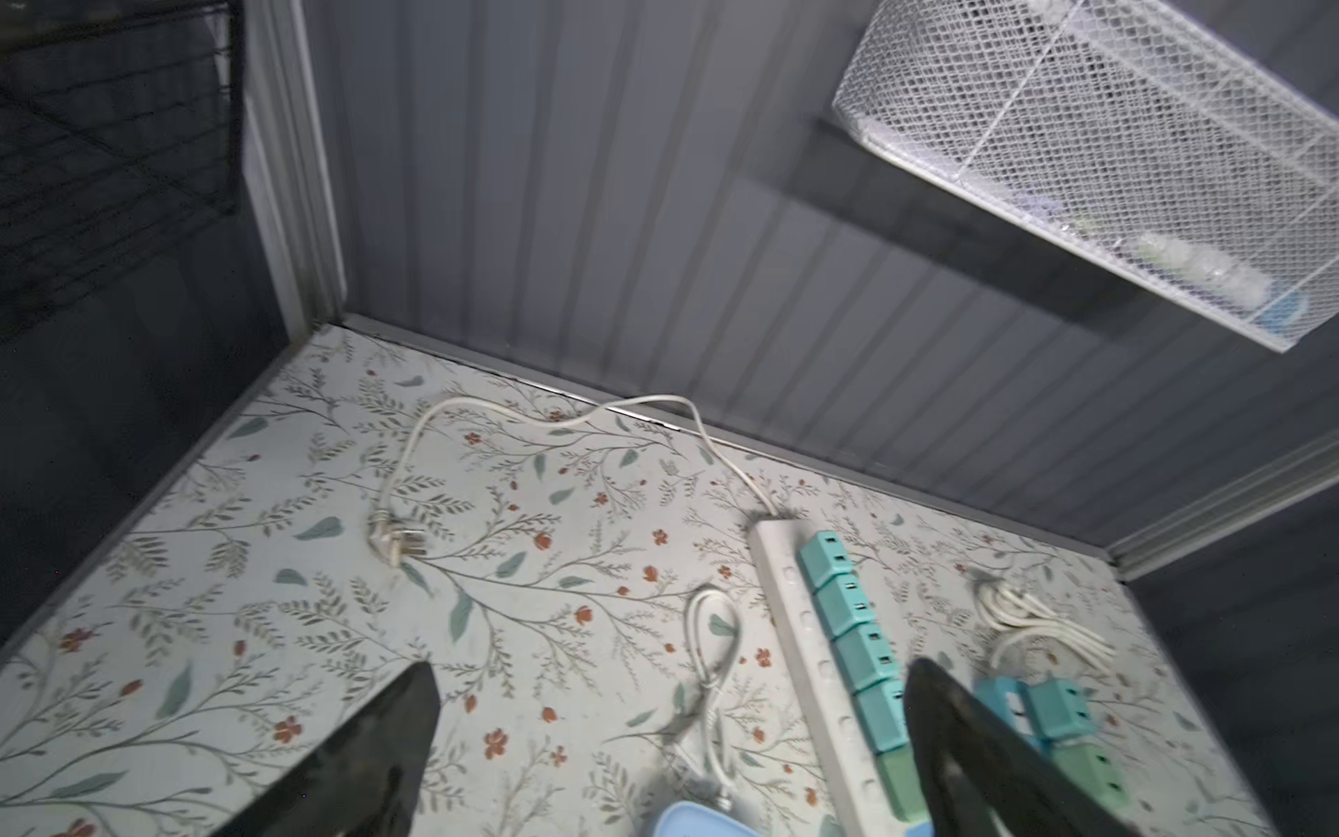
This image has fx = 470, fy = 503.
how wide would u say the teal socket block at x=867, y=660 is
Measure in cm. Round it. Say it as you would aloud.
Five centimetres
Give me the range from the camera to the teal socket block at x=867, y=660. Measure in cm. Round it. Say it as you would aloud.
Thirty-nine centimetres
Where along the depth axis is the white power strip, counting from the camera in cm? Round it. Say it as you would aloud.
Thirty-six centimetres
